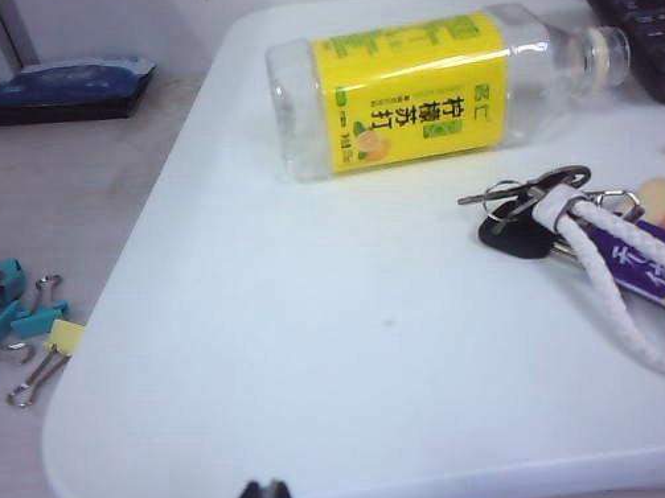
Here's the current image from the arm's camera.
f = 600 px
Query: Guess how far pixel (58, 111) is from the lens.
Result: Pixel (58, 111) sits 52.3 centimeters from the camera.
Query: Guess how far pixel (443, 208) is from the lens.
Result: Pixel (443, 208) sits 27.1 centimeters from the camera.
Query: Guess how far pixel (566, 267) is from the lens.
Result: Pixel (566, 267) sits 23.1 centimeters from the camera.
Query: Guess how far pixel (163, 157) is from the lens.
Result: Pixel (163, 157) sits 46.1 centimeters from the camera.
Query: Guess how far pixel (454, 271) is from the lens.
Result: Pixel (454, 271) sits 23.7 centimeters from the camera.
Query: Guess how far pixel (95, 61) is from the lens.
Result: Pixel (95, 61) sits 55.9 centimeters from the camera.
